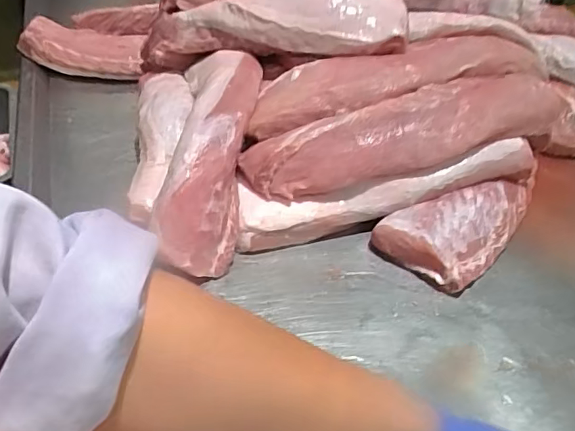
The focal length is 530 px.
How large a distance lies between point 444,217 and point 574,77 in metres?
0.43

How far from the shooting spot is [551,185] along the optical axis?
896 millimetres

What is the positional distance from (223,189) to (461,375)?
1.198 feet

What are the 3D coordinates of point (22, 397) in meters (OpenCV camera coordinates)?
(-0.114, 0.079, 0.227)

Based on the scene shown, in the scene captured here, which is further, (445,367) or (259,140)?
(259,140)

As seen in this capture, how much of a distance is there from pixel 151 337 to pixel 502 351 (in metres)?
0.49

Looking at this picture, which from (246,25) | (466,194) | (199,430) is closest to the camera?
(199,430)

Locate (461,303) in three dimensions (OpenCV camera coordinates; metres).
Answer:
(0.222, 0.112, 0.672)

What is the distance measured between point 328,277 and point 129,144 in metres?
0.44

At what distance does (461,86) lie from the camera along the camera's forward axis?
77.3cm

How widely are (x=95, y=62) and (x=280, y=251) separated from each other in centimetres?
59.9

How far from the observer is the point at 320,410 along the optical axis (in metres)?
0.30

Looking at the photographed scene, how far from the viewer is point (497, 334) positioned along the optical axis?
2.098 ft

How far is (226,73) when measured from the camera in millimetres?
785

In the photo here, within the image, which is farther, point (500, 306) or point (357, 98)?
point (357, 98)

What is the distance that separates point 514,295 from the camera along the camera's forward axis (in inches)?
27.08

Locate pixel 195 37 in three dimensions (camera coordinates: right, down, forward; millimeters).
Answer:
(-154, -297, 879)

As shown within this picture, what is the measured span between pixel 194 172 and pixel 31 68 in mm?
604

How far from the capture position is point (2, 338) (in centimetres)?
22.1

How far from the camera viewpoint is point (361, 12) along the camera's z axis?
789 millimetres

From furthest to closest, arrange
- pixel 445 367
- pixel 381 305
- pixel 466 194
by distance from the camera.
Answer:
pixel 466 194
pixel 381 305
pixel 445 367

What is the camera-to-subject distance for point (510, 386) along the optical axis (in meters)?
0.59

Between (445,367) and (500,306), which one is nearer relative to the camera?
(445,367)
